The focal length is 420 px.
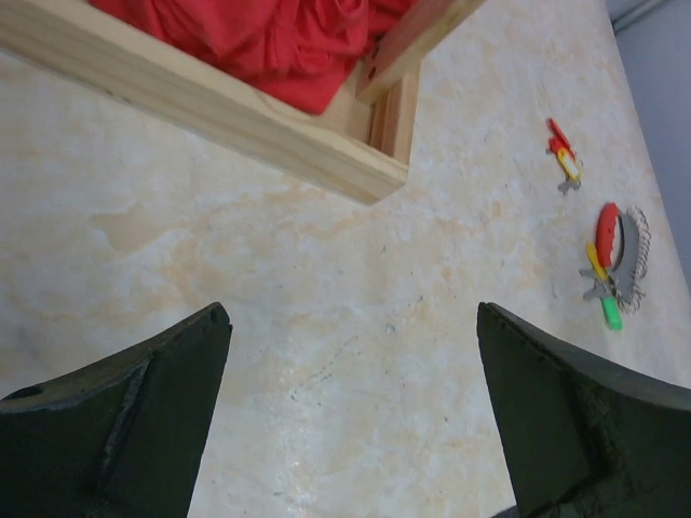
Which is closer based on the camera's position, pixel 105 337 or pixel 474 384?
pixel 105 337

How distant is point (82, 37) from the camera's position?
224 millimetres

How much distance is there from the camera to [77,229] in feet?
0.79

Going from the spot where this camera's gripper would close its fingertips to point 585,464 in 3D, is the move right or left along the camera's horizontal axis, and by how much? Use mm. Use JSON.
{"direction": "right", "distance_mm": 43}

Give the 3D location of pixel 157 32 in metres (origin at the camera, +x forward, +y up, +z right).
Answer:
(0.252, 0.137, -0.117)

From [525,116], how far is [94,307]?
504 mm

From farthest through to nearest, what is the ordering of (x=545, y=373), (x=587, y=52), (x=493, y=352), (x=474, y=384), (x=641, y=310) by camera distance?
(x=587, y=52), (x=641, y=310), (x=474, y=384), (x=493, y=352), (x=545, y=373)

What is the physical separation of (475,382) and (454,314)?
63 mm

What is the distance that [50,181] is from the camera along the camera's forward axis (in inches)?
9.38

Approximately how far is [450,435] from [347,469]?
10.1 cm

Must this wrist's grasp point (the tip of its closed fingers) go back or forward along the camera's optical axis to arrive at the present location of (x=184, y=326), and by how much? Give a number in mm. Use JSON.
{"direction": "back", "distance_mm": 31}

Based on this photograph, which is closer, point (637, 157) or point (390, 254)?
point (390, 254)

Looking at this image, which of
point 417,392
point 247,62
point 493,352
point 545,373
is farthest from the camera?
point 417,392

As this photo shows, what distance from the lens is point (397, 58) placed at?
12.69 inches

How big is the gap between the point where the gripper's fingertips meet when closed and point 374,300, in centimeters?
18.9

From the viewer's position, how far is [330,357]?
306mm

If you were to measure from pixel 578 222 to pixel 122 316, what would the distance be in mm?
513

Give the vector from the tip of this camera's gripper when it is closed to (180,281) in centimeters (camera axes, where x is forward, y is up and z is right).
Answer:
(11.4, 0.6, -10.8)

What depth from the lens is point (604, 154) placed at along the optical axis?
61.0 centimetres

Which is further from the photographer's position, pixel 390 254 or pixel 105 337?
pixel 390 254

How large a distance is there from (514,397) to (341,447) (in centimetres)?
20.9

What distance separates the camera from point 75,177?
245 millimetres

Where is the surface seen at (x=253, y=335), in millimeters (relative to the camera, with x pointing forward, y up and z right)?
(280, -50, -65)

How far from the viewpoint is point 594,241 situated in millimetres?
538

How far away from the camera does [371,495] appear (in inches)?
11.72

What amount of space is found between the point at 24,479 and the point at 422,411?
0.31 m

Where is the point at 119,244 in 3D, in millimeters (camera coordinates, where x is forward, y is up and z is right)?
(250, 9, -138)
